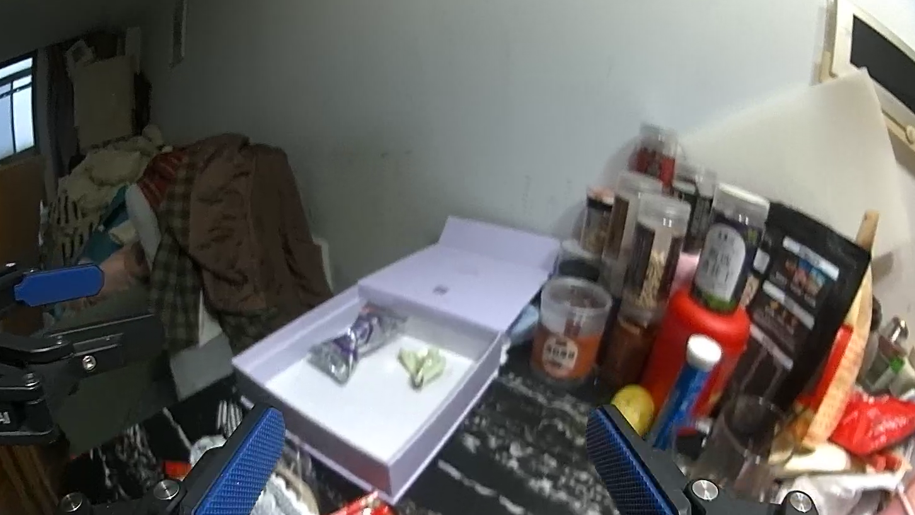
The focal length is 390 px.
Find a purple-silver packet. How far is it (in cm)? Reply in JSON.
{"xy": [375, 326], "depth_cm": 47.4}
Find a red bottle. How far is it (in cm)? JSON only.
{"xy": [687, 317], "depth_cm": 32.6}
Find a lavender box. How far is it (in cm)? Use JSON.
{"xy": [462, 289], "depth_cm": 53.7}
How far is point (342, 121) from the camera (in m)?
0.853
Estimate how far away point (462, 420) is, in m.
0.403
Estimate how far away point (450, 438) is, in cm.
38.1
